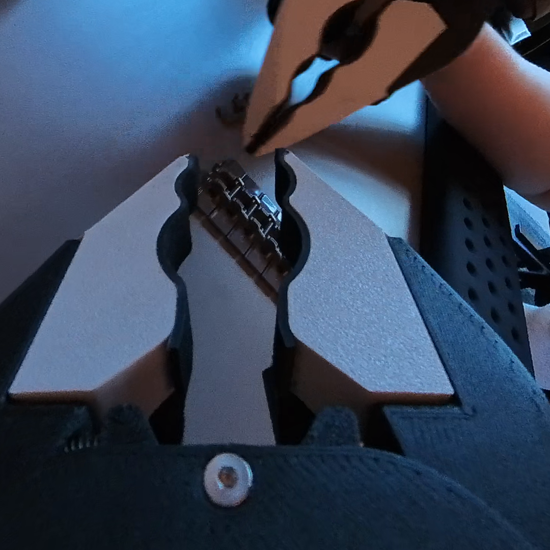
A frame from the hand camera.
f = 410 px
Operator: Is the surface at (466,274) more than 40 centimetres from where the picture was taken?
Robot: Nope
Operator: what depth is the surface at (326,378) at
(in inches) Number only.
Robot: 2.9
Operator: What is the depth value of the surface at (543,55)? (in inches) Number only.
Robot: 43.8
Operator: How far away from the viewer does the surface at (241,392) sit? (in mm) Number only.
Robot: 172
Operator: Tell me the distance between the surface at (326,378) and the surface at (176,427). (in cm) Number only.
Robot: 9.4
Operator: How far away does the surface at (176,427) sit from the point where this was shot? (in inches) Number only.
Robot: 5.9
